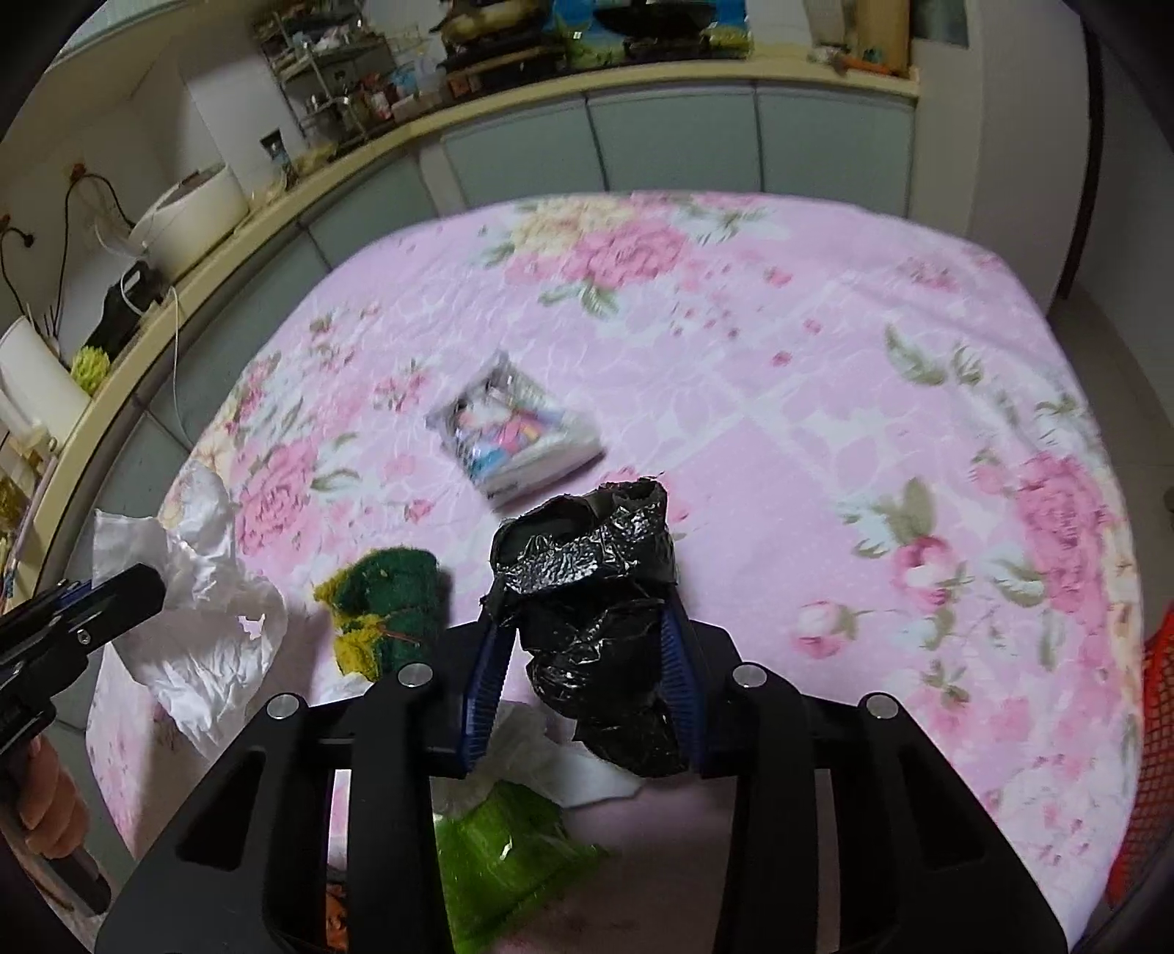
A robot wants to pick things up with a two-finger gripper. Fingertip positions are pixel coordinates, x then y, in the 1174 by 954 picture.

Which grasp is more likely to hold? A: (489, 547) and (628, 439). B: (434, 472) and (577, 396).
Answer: B

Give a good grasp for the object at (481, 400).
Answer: [[442, 481], [566, 389]]

